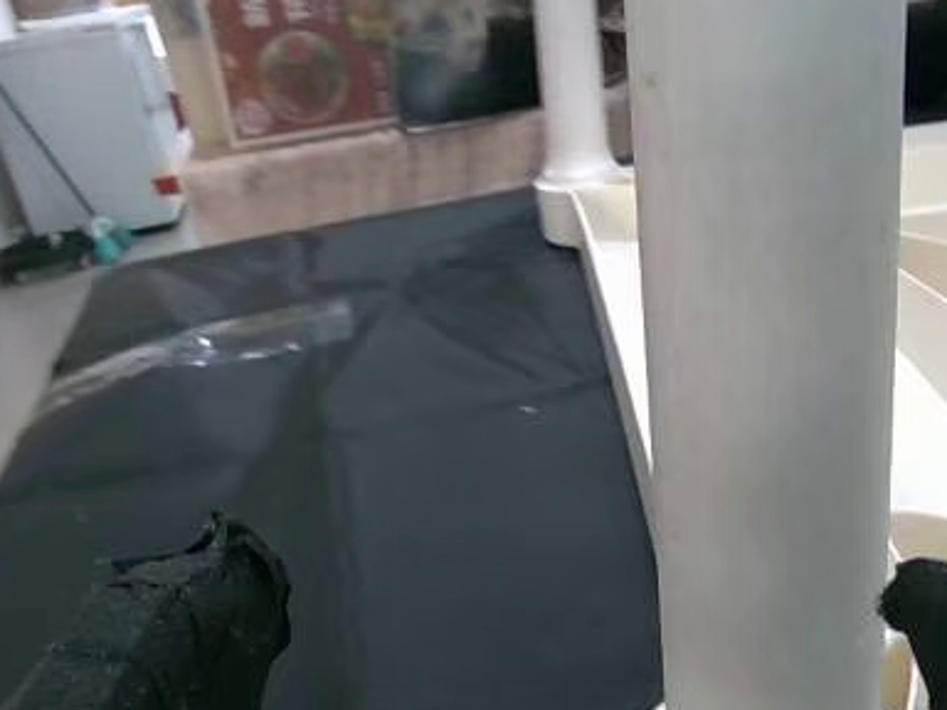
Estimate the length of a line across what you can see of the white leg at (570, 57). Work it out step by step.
Actual size ~ 3.7 cm
Edge pixels: (538, 59), (600, 57)
Size in the image = sqrt((600 - 538)**2 + (59 - 57)**2) = 62 px
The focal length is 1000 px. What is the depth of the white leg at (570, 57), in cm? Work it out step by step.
Distance from the camera = focal length * actual size / size in the image = 1000 * 3.7 / 62 = 59.7 cm
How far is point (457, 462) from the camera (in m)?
0.38
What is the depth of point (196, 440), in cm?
42.8
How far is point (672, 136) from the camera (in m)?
0.12
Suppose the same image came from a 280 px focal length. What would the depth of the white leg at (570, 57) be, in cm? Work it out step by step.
Distance from the camera = focal length * actual size / size in the image = 280 * 3.7 / 62 = 16.7 cm
